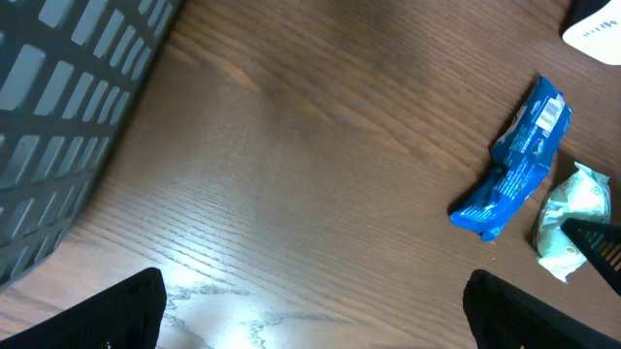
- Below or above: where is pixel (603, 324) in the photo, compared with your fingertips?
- Below.
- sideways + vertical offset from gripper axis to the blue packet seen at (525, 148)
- 0.204 m right / 0.037 m down.
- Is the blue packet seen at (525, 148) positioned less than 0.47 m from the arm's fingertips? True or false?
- True.
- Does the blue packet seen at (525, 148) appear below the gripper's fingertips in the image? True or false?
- False.
